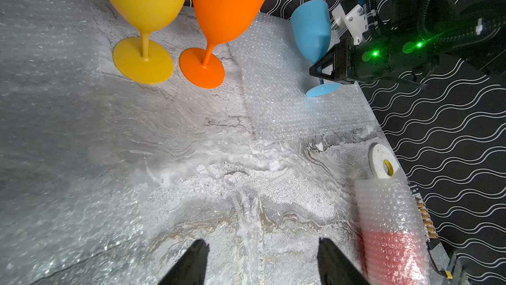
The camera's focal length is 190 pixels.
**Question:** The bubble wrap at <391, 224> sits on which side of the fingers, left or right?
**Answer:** Horizontally, the bubble wrap at <391, 224> is offset from the gripper to the right.

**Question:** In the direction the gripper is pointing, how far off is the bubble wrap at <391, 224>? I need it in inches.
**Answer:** For the fingertips to be even with the bubble wrap at <391, 224>, the arm must advance 6.5 in.

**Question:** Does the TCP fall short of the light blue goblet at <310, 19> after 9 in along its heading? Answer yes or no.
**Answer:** Yes.

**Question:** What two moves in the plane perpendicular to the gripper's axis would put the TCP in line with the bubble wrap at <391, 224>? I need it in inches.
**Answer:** The alignment correction needed for the bubble wrap at <391, 224> in the tool frame is 8.3 in right and 6.5 in down.

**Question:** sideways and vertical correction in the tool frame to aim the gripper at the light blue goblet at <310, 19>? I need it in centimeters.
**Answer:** To center the light blue goblet at <310, 19> on the tool axis, the gripper moves 9.0 cm right and 13.0 cm up.

